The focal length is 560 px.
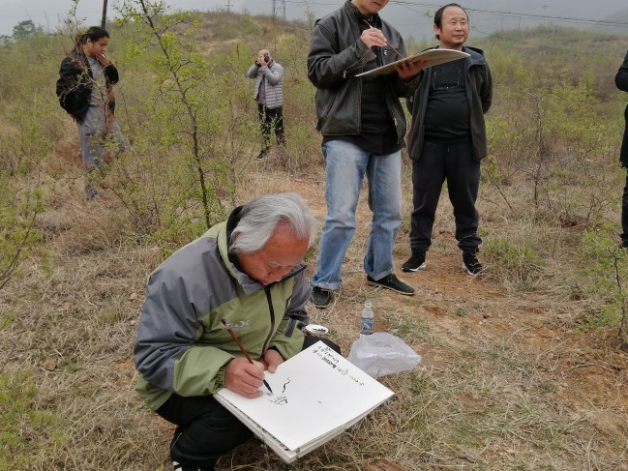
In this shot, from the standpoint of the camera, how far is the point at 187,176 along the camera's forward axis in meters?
3.28

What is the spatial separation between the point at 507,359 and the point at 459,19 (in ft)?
6.63

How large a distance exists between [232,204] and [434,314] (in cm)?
154

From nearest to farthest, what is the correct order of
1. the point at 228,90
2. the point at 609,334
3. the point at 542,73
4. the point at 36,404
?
1. the point at 36,404
2. the point at 609,334
3. the point at 228,90
4. the point at 542,73

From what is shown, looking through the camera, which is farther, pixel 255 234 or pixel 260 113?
pixel 260 113

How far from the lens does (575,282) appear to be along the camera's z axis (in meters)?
3.51

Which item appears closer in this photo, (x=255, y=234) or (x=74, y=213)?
(x=255, y=234)

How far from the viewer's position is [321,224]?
4867mm

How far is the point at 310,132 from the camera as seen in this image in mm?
7157

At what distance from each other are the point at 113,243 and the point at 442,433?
9.32 feet

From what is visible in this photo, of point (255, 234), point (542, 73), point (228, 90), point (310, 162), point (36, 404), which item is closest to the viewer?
point (255, 234)

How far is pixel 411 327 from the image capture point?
309 cm

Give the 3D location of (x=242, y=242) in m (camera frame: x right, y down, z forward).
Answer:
(-0.22, 0.02, 1.72)

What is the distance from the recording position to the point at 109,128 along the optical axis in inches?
181

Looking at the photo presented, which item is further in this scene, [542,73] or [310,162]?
[542,73]

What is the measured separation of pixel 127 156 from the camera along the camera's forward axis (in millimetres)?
3943

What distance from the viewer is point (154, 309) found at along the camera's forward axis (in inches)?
69.3

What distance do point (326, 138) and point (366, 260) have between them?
2.97 ft

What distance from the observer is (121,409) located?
236 cm

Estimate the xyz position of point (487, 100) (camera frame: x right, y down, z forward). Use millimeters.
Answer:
(1147, -897, 3645)

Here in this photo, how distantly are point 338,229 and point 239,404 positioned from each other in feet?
4.94

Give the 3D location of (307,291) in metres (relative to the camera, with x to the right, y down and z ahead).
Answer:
(-0.03, 0.22, 2.24)

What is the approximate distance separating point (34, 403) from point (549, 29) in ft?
98.5
